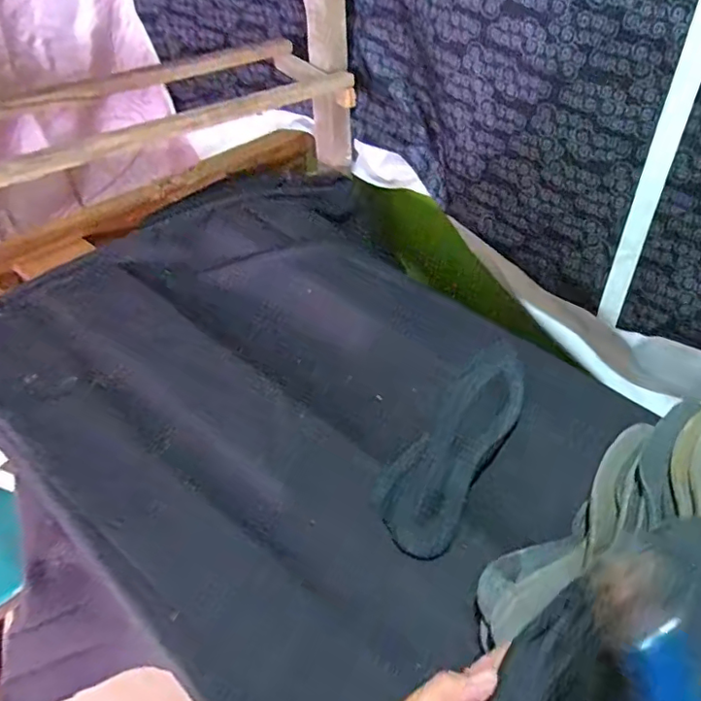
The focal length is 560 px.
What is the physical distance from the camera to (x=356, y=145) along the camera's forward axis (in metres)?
1.01

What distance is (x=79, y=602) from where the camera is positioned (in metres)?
0.90

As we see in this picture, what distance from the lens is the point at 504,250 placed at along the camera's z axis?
808 millimetres

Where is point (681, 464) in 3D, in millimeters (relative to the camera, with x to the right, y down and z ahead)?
(286, 97, 452)

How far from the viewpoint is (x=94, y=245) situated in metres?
0.86

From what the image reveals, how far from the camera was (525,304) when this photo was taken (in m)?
0.88

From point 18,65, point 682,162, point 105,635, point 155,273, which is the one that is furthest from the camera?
point 18,65

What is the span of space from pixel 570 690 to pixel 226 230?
77.6cm

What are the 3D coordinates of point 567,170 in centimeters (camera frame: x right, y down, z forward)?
(28.1, -23.3, 65.6)

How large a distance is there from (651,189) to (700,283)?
0.14 metres

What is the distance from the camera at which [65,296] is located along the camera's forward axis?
76.9cm

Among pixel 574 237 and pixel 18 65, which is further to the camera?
pixel 18 65

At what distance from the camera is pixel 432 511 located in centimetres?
54.5

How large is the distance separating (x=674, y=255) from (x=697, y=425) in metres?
0.28

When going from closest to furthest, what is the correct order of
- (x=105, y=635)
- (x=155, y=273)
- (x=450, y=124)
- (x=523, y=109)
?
(x=523, y=109) < (x=450, y=124) < (x=155, y=273) < (x=105, y=635)

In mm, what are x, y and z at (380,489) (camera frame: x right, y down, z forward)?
(35, 132, 570)

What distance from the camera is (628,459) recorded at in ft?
1.63

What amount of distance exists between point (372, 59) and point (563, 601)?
2.849ft

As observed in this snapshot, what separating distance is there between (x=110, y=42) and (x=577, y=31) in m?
1.00

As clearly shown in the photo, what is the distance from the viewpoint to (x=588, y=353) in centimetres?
84.0

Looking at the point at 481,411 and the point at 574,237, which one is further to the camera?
the point at 574,237

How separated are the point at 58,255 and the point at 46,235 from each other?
0.04 metres

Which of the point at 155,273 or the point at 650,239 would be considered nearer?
the point at 650,239
